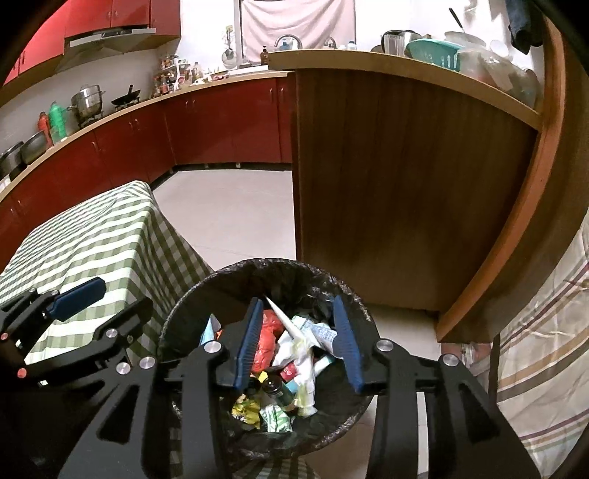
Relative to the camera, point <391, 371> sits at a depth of 2.5 inches.
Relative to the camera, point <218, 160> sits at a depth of 67.4 inches.
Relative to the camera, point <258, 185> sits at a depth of 60.3 inches.
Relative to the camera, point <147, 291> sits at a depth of 8.0 inches.
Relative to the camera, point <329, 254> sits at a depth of 24.9 inches.
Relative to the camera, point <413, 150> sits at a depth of 15.0 inches.
